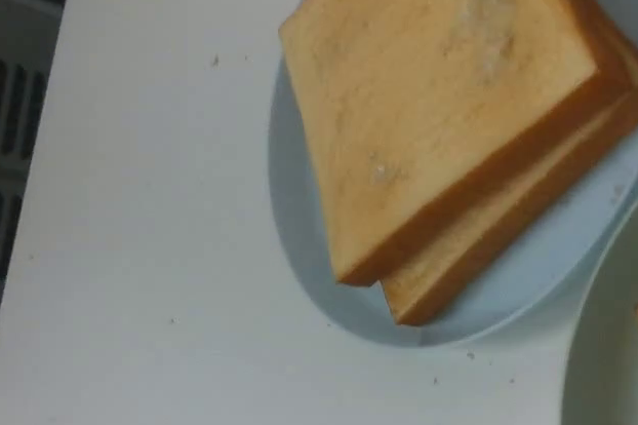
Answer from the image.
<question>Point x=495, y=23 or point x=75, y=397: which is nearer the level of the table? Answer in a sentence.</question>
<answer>The one that's lower is point x=75, y=397.</answer>
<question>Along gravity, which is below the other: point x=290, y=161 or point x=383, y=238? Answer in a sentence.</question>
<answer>Of point x=290, y=161 and point x=383, y=238, point x=290, y=161 is lower.</answer>
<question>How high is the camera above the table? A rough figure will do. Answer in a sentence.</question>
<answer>The camera is 25 centimeters above the table.</answer>
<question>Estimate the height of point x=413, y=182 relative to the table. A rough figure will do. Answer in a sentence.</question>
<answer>Measured up from the table, point x=413, y=182 is at 4 centimeters.</answer>
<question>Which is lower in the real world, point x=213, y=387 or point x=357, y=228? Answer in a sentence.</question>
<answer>Of point x=213, y=387 and point x=357, y=228, point x=213, y=387 is lower.</answer>
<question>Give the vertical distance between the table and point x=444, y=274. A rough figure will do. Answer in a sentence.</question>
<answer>Measured up from the table, point x=444, y=274 is at 2 centimeters.</answer>
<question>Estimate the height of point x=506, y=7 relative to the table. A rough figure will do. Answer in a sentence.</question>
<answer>Point x=506, y=7 is 4 centimeters above the table.</answer>
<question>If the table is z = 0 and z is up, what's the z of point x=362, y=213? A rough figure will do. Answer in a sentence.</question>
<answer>Measured up from the table, point x=362, y=213 is at 4 centimeters.</answer>
